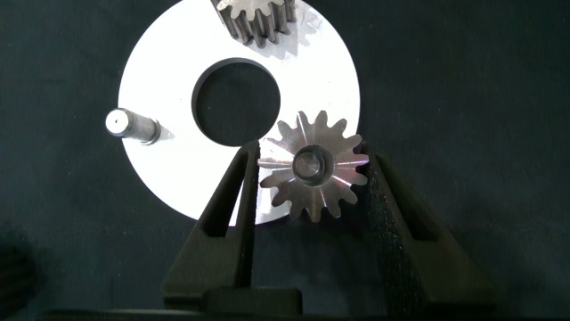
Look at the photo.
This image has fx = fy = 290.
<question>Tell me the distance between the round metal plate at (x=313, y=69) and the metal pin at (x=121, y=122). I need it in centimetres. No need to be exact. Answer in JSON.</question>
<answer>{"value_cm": 10}</answer>
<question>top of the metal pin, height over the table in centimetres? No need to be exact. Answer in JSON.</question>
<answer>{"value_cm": 4}</answer>
